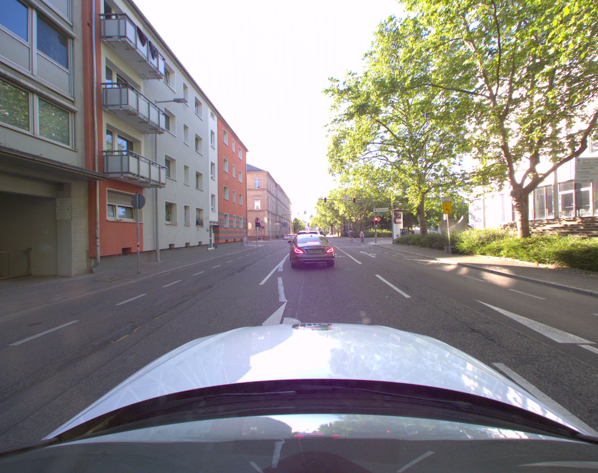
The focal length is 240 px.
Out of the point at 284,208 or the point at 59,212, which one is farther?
the point at 284,208

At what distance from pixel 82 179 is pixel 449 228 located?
20453 millimetres

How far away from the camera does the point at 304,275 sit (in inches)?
345

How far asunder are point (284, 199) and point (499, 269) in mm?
70115

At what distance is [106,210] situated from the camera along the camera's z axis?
34.1ft

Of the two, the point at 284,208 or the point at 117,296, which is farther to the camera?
the point at 284,208

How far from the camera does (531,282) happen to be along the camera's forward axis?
7111 millimetres

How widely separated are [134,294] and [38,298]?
2.23 metres

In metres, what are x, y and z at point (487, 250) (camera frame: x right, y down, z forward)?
(9.44, 0.68, 11.82)

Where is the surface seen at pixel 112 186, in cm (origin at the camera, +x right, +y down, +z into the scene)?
(-799, -215, 1078)

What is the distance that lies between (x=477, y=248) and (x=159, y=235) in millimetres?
17272

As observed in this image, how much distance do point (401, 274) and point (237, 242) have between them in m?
22.5

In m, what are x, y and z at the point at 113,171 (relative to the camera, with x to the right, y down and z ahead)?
(-7.58, -2.61, 10.26)

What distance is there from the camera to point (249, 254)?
18472mm

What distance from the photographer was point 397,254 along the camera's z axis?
53.3 ft

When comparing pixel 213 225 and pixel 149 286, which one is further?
pixel 213 225

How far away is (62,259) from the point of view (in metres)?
9.28

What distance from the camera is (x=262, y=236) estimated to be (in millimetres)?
48829

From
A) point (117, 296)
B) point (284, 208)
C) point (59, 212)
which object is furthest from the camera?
point (284, 208)

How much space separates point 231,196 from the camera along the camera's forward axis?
26037 millimetres

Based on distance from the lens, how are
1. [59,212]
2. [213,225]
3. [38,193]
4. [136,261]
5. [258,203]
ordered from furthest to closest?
[258,203], [213,225], [136,261], [59,212], [38,193]

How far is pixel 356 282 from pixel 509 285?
4.26 m

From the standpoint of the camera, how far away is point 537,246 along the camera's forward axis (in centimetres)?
964
